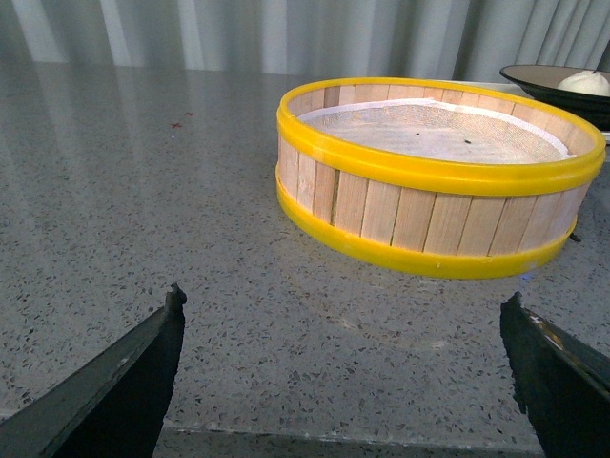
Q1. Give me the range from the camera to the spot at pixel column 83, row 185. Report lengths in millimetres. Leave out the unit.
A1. 297

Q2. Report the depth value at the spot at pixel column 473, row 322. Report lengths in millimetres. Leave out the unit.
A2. 190

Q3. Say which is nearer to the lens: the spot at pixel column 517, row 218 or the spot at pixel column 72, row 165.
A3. spot at pixel column 517, row 218

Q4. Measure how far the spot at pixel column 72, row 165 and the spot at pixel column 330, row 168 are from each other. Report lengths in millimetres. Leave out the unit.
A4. 246

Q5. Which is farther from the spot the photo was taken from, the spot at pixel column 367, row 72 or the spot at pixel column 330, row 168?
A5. spot at pixel column 367, row 72

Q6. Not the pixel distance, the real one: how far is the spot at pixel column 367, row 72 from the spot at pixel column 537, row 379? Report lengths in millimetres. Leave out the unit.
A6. 696

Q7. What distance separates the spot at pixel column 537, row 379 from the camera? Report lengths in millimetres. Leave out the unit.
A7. 86

